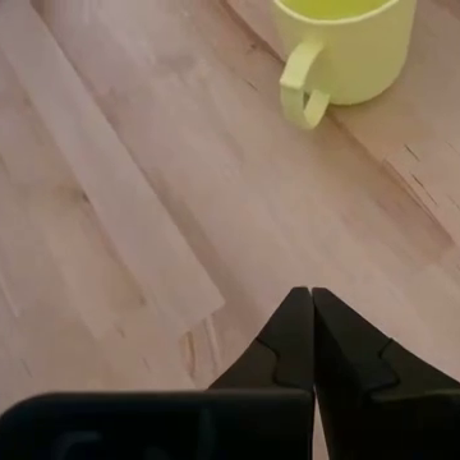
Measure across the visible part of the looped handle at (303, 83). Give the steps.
Physical span: about 5.0 cm
Edge pixels: (301, 44), (307, 128)
Span in pixels = sqrt((307 - 301)^2 + (128 - 44)^2) = 84 px
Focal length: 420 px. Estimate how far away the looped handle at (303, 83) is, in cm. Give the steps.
Depth = focal length * physical span / span in pixels = 420 * 5.0 / 84 = 25.0 cm
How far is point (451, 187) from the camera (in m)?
0.270
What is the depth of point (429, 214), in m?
0.268
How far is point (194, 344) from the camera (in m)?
0.276
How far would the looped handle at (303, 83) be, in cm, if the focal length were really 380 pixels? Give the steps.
Depth = focal length * physical span / span in pixels = 380 * 5.0 / 84 = 22.6 cm
